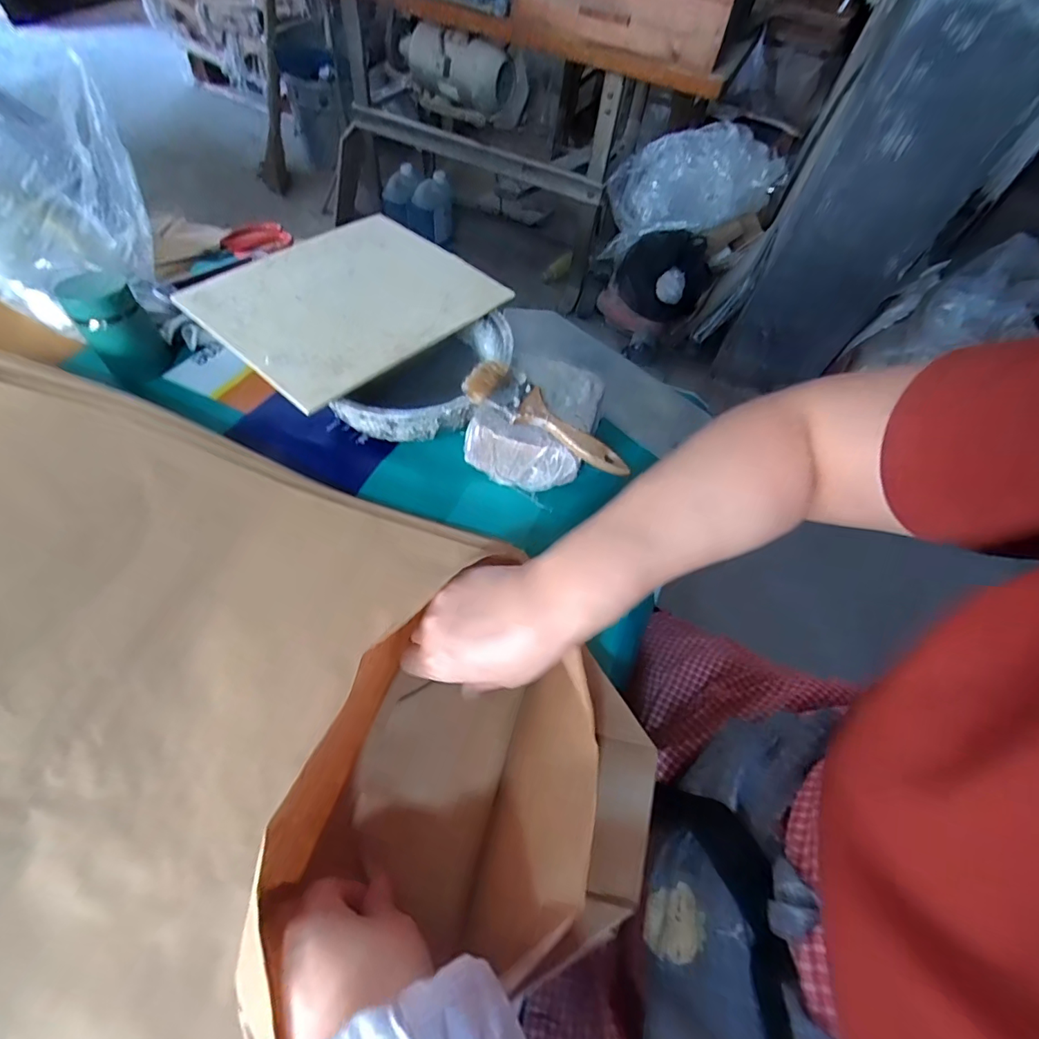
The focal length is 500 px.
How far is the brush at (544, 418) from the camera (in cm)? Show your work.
Edge pixels: (464, 380), (628, 468)
Real span across the view ~ 17.5 cm
Apparent span = sqrt((628 - 464)**2 + (468 - 380)**2) = 186 px
Depth = focal length * real span / apparent span = 500 * 17.5 / 186 = 47.0 cm
